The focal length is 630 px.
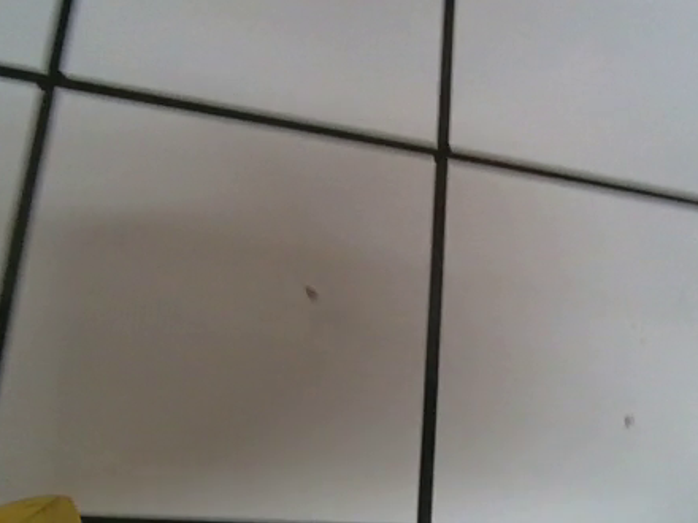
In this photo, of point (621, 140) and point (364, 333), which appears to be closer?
point (364, 333)

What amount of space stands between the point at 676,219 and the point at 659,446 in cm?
6.9

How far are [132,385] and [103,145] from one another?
5.8cm

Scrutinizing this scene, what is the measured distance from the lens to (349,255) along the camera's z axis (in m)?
0.161

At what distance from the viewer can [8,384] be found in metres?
0.137

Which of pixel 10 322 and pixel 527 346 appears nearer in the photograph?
pixel 10 322

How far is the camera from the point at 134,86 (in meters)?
0.160

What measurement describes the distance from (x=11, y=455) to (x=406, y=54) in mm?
140

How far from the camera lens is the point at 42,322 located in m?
0.141

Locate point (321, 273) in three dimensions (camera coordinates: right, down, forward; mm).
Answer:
(-7, 3, 158)

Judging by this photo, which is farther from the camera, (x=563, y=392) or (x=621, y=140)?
(x=621, y=140)

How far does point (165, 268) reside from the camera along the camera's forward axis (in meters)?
0.150

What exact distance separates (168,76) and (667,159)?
147 millimetres

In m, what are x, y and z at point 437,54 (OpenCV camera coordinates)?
(0.025, -0.059, 0.182)

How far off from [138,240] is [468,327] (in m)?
0.085

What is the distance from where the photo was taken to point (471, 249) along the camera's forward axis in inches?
6.64

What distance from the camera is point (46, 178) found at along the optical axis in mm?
150

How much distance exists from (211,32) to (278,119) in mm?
29

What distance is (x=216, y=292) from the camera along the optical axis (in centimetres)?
15.1

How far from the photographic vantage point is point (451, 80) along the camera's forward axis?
0.181 metres

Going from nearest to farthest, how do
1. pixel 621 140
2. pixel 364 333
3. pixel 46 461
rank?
pixel 46 461, pixel 364 333, pixel 621 140

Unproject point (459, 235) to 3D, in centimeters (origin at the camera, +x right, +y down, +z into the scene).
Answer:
(3.0, -0.7, 16.9)

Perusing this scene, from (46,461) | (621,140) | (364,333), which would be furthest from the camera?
(621,140)
